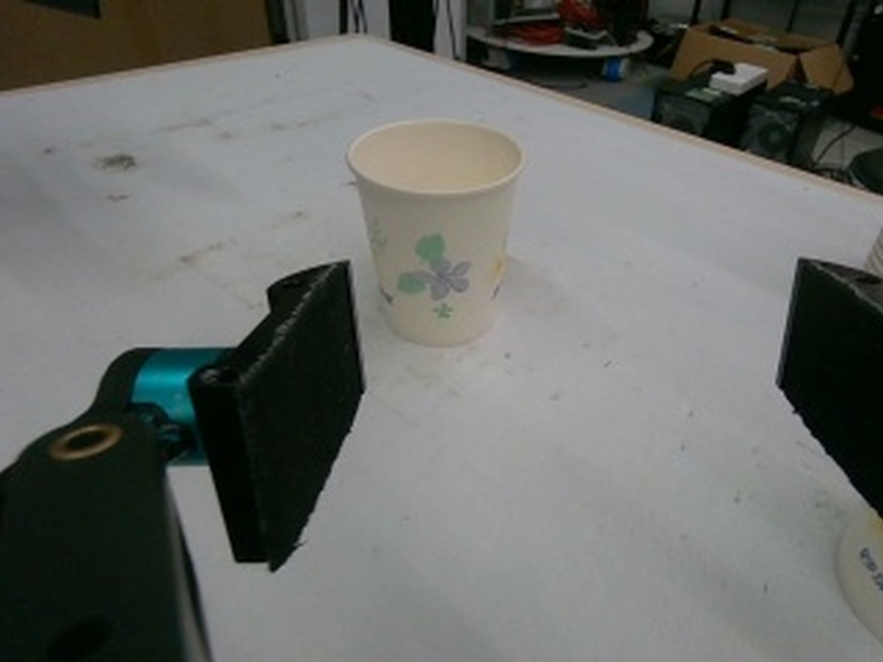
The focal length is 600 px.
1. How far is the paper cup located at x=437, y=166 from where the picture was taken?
~27.3 cm.
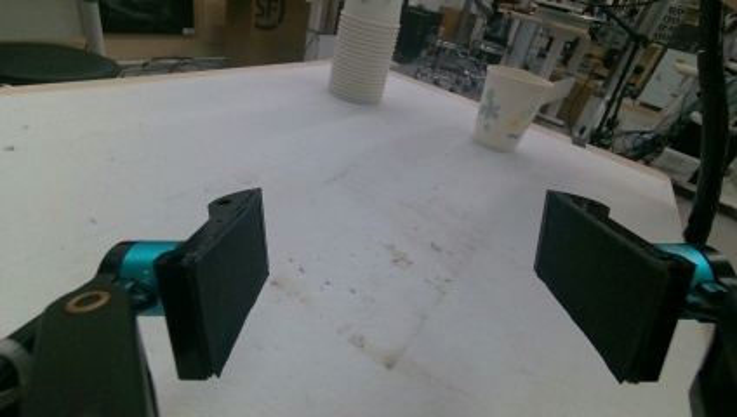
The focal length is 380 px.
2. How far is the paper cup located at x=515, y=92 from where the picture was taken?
~39.1 cm.
